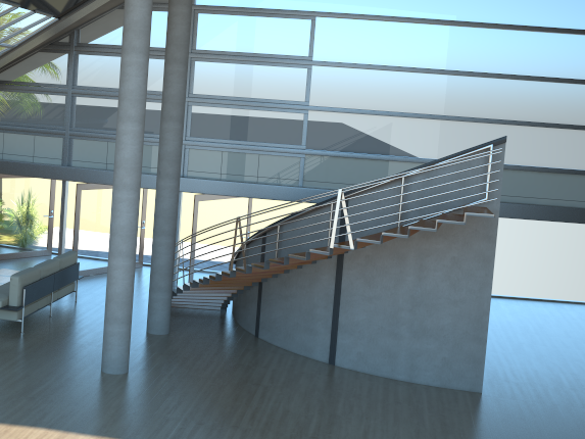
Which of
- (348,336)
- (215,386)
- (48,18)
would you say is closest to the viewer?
(215,386)

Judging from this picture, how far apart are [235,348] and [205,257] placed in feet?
14.8

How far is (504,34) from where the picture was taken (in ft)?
59.3

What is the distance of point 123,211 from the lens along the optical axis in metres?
12.1

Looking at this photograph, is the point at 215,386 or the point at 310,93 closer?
the point at 215,386

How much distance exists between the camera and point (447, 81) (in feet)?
59.4

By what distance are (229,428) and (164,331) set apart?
4216 mm

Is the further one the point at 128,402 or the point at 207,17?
the point at 207,17

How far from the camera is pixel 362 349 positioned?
13.6 m

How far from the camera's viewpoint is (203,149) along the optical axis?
18.3 m

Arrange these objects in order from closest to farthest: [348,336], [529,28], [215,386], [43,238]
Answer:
[215,386] < [348,336] < [529,28] < [43,238]

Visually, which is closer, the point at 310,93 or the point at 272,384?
the point at 272,384

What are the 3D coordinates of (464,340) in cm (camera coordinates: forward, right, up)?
(1314, 241, -170)

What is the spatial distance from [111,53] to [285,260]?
783 centimetres

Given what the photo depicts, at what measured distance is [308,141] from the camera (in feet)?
59.7

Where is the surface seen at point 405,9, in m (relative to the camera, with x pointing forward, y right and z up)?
(17.92, 2.23, 4.14)

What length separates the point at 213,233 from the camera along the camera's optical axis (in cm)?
1872

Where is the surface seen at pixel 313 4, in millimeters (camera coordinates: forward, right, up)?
(17899, 428, 4270)

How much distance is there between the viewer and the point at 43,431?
10082 mm

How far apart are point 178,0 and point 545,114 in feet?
26.7

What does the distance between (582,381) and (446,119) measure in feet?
19.7

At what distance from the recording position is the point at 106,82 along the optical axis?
18.5 m

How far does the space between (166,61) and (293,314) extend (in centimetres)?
448
